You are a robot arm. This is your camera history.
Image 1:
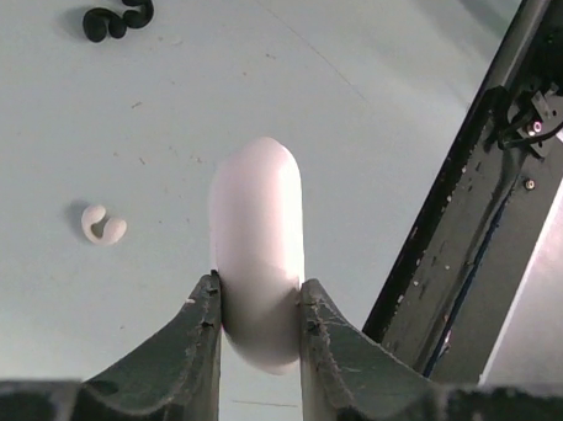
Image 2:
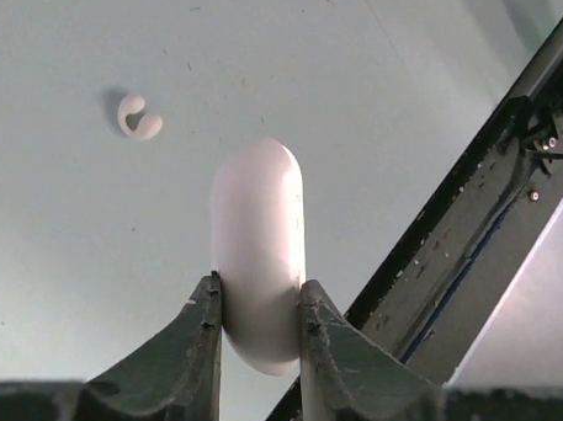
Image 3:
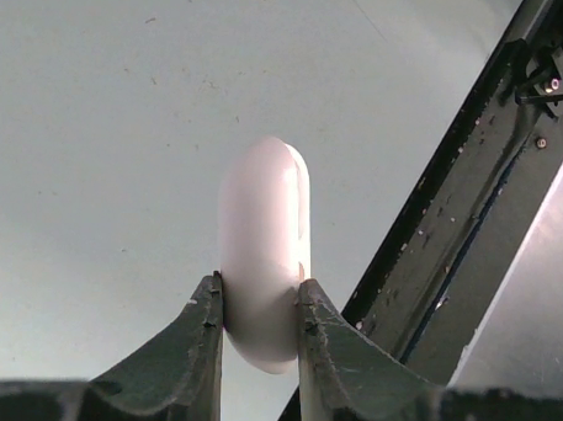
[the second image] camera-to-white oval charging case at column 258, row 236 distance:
136 millimetres
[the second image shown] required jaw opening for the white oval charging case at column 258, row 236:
25 millimetres
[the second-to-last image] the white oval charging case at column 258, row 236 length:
62 millimetres
